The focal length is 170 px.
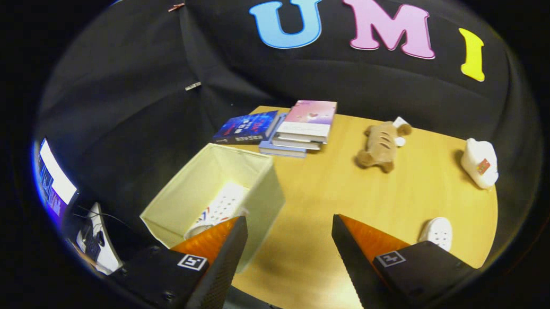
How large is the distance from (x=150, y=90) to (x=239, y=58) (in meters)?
0.549

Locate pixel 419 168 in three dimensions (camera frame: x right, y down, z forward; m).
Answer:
(0.427, 0.052, 0.387)

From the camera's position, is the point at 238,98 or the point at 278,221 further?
the point at 238,98

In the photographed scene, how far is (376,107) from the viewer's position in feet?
2.121

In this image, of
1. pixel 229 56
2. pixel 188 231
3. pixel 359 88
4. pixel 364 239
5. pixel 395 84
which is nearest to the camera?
pixel 364 239

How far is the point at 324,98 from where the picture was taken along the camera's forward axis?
0.752 m

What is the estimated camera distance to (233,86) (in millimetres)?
982

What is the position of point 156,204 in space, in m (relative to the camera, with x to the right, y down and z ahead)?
(-0.260, 0.124, 0.301)

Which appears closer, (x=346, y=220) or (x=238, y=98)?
(x=346, y=220)

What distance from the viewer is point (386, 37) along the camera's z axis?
0.398 metres

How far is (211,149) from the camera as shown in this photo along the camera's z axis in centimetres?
42.5

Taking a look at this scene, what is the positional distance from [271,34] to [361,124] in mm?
618

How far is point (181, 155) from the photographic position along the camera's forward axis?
99.0 cm

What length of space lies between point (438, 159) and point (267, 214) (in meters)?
0.564

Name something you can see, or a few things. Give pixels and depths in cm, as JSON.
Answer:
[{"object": "open storage box", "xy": [259, 197], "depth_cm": 30.4}, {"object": "plush toy", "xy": [381, 145], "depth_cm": 43.1}, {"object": "wooden table", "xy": [317, 203], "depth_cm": 40.5}]

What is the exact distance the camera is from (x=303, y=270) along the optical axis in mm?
278

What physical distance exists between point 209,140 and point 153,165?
1.466ft

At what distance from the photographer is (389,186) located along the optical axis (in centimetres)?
38.3
